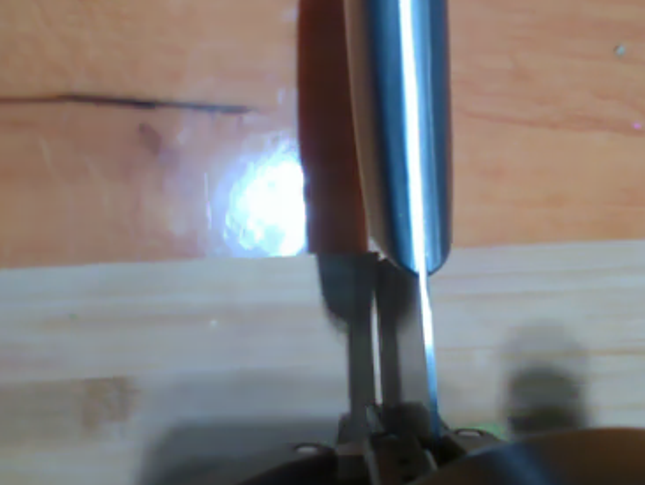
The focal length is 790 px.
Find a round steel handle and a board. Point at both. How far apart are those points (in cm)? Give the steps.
Round steel handle: pixel (397, 96), depth ≈ 16.7 cm
Board: pixel (80, 343), depth ≈ 25.5 cm
Offset across the image ≈ 10.7 cm
Depth offset = 25.5 - 16.7 = 8.8 cm
Total distance = √(offset across the image² + depth offset²) = √(10.7² + 8.8²) = 13.9 cm
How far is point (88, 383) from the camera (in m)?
0.25
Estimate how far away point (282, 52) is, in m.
0.28
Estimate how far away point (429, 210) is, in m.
0.17
